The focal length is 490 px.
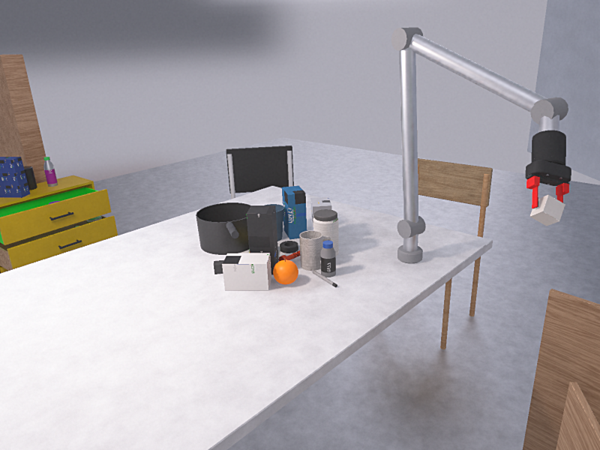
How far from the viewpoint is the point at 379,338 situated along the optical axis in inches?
100.64

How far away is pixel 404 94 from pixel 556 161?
0.441 m

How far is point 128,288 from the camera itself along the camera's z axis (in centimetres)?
139.9

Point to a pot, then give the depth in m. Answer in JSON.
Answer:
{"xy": [218, 232], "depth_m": 1.561}

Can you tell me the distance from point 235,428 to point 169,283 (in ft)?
2.061

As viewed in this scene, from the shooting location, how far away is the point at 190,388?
985 mm

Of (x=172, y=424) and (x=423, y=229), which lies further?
(x=423, y=229)

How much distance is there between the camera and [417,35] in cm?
129.3

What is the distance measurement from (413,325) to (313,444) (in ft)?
3.261

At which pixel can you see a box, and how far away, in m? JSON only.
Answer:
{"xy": [294, 211], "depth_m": 1.658}

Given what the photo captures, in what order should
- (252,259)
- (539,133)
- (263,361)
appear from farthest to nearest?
(252,259) → (539,133) → (263,361)

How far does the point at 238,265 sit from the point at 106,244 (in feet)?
2.080

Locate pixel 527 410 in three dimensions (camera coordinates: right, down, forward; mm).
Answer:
(955, 779, 2037)

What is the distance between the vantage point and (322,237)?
4.828 ft

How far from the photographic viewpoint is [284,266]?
1.355 m

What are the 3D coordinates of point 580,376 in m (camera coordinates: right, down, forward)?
(0.776, 0.421, 1.346)

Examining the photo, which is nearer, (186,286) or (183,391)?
(183,391)

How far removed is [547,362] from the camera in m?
1.409

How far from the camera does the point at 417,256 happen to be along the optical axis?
1.471m

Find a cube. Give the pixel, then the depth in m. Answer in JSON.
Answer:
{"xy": [547, 211], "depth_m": 1.072}
